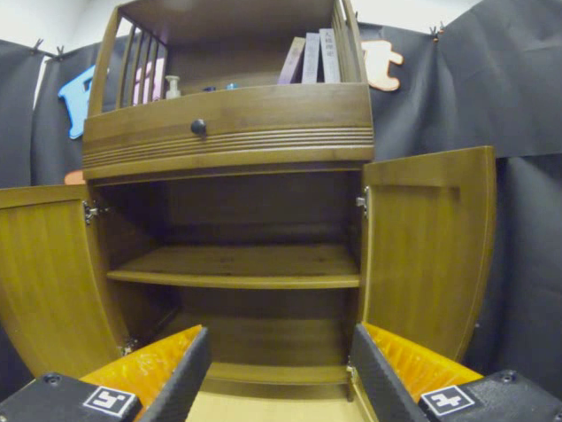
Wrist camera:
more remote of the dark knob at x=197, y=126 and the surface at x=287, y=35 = surface at x=287, y=35
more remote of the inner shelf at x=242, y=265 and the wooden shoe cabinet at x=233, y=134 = inner shelf
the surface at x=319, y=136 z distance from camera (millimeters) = 429
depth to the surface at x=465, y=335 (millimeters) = 175
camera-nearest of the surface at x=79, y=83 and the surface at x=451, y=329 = surface at x=451, y=329
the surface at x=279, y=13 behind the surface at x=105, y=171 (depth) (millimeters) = 182
